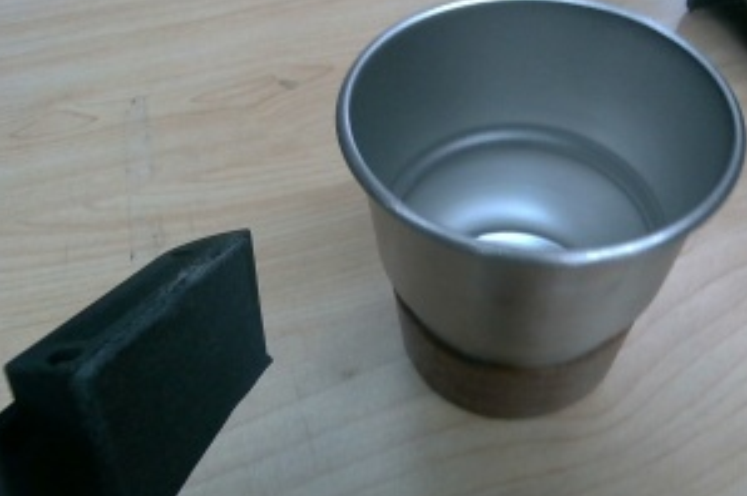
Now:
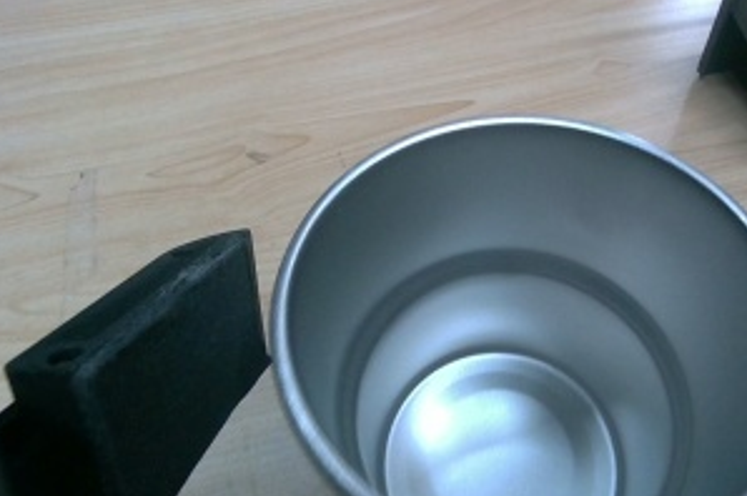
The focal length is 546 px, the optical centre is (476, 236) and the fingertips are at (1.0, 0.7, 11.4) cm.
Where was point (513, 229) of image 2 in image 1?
[514, 101]
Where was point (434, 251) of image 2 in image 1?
[450, 120]
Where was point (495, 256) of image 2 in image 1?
[501, 133]
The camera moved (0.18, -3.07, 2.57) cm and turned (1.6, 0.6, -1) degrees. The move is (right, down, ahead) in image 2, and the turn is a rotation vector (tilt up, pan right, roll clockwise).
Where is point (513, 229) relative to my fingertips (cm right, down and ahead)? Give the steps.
In image 1: (514, 101)
Lens distortion: small
Without the rotation = (514, 101) rotated by (-1.6, -0.6, 1) degrees = (510, 118)
Disparity in y = 118 - 229 = -111 px
Pixels from centre = 118 - 236 = -118 px
Depth = (focal length * move down - pixels from centre * move ahead) / disparity = (546 * (-3.07) - (-118) * 2.57) / (-111) = (-1676.22 - (-303.26)) / (-111) = -1372.96 / (-111) = 12.4 cm
Right of the camera = (x - centre x) * depth / focal length = (513 - 476) * 12.4 / 546 = 0.8 cm
Down from the camera = (y - centre y) * depth / focal length = (229 - 236) * 12.4 / 546 = -0.2 cm
From the fingertips = (right, down, depth) - fingertips = (0.8, -0.2, 12.4) - (1.0, 0.7, 11.4) = (-0.2, -0.9, 1.0) cm
Would closing now pinch that exact spot? maybe
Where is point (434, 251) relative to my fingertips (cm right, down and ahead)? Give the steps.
In image 1: (450, 120)
Lens distortion: small
Without the rotation = (450, 120) rotated by (-1.6, -0.6, 1) degrees = (446, 135)
Disparity in y = 135 - 251 = -116 px
Pixels from centre = 135 - 236 = -101 px
Depth = (focal length * move down - pixels from centre * move ahead) / disparity = (546 * (-3.07) - (-101) * 2.57) / (-116) = (-1676.22 - (-259.57)) / (-116) = -1416.65 / (-116) = 12.2 cm
Right of the camera = (x - centre x) * depth / focal length = (434 - 476) * 12.2 / 546 = -0.9 cm
Down from the camera = (y - centre y) * depth / focal length = (251 - 236) * 12.2 / 546 = 0.3 cm
From the fingertips = (right, down, depth) - fingertips = (-0.9, 0.3, 12.2) - (1.0, 0.7, 11.4) = (-1.9, -0.4, 0.8) cm
Would closing now pinch that exact spot? maybe
